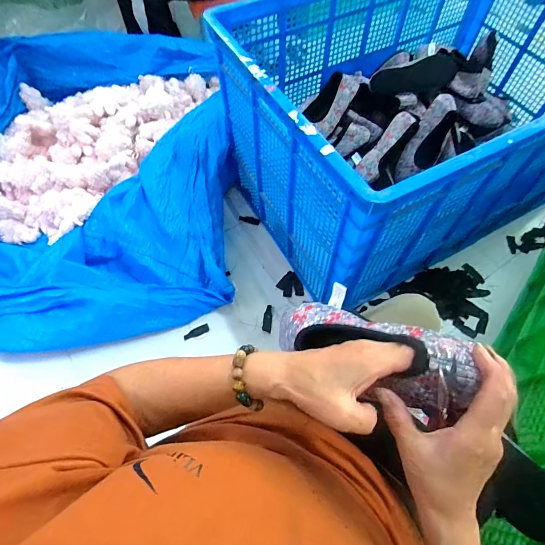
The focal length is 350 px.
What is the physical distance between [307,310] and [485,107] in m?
1.075

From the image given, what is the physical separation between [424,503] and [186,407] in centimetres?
21.2

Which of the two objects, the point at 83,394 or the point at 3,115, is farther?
the point at 3,115

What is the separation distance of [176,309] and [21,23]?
150.0 cm

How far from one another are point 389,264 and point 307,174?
32.7 cm

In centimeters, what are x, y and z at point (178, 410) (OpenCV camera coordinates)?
(-8.7, 12.9, 32.4)

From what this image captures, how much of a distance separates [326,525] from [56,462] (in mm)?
184

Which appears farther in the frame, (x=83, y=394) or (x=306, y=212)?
(x=306, y=212)

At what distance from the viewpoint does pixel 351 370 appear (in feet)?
0.883

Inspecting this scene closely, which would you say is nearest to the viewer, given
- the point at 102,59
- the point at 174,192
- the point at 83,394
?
the point at 83,394

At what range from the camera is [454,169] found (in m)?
0.579

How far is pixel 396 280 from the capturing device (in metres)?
1.038

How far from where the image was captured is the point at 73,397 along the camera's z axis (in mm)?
307

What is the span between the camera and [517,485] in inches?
15.76

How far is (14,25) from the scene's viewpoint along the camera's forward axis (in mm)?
1473

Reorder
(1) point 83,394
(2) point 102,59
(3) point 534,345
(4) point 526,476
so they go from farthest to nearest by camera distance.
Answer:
(2) point 102,59, (3) point 534,345, (4) point 526,476, (1) point 83,394

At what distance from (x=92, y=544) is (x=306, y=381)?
0.532 feet

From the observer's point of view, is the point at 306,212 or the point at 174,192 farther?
the point at 174,192

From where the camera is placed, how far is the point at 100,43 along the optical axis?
139.6cm

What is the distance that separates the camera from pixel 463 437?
26.3 cm

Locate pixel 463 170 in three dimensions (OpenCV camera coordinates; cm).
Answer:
(33.5, -18.0, 61.2)

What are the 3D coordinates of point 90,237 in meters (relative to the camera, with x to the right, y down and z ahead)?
(-0.530, -0.103, 1.019)

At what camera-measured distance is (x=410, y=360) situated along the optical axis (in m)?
0.271
